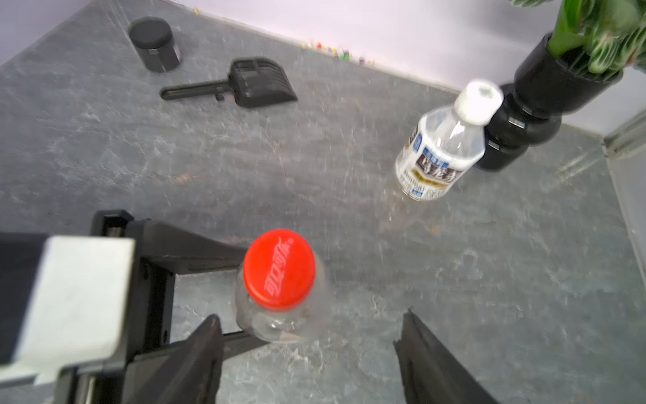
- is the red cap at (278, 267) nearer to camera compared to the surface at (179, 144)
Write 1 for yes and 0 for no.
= 1
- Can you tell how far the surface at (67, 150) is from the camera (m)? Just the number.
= 0.367
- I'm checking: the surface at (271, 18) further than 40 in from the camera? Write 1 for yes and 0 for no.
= 0
